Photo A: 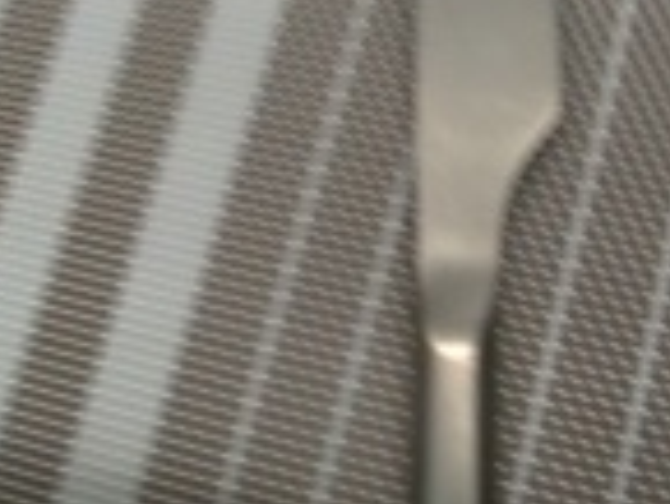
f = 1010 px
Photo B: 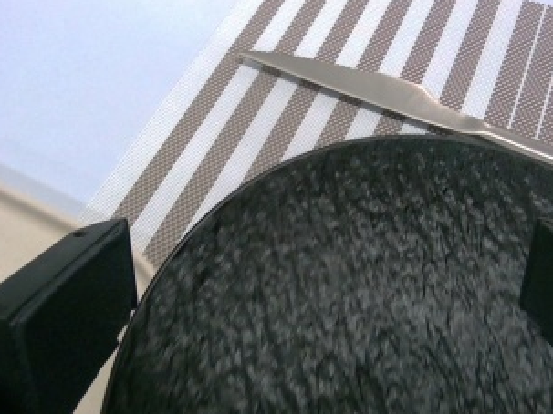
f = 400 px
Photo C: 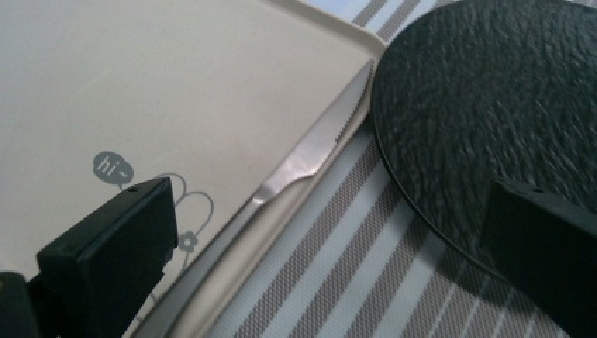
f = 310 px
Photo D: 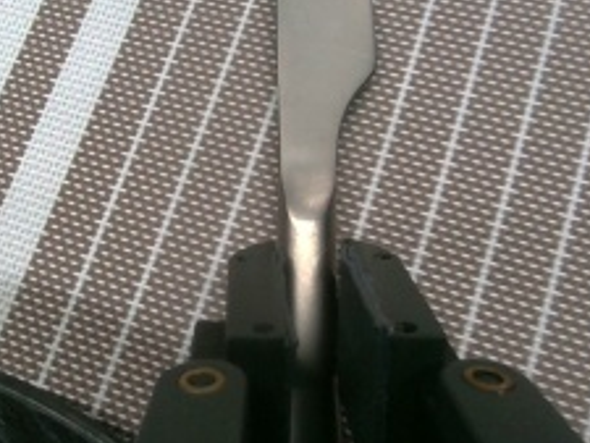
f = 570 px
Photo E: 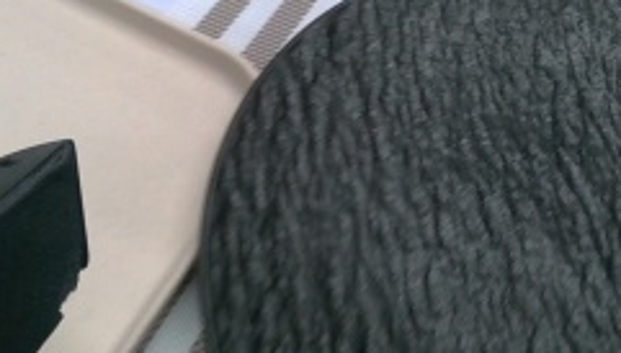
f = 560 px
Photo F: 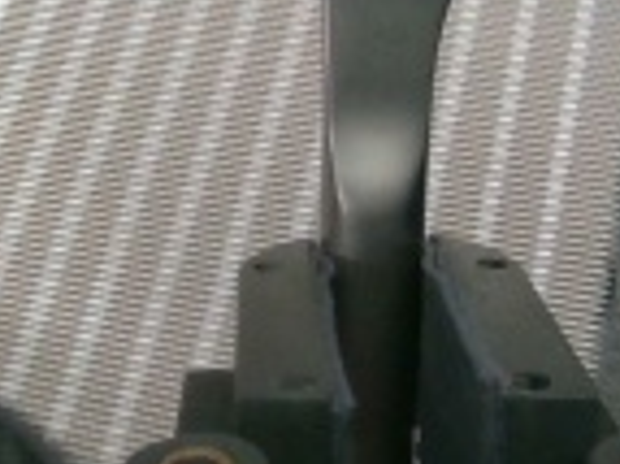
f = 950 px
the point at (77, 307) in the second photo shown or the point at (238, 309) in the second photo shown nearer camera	The point at (77, 307) in the second photo shown
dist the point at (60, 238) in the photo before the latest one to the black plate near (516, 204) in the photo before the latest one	14 centimeters
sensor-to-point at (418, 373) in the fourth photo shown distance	7 centimeters
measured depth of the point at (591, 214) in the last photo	20 centimeters
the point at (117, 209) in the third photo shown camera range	7 centimeters
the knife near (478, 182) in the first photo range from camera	15 centimeters
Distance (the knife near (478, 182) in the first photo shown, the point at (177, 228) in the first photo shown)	4 centimeters
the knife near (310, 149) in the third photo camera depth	19 centimeters
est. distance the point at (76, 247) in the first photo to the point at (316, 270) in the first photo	4 centimeters
